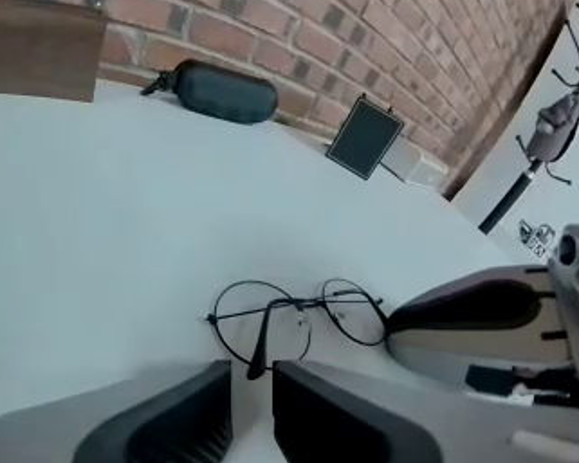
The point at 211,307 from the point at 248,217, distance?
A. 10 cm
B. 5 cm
A.
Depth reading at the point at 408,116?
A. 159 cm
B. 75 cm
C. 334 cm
B.
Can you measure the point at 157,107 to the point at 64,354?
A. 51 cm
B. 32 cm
B.
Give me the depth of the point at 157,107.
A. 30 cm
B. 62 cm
A.
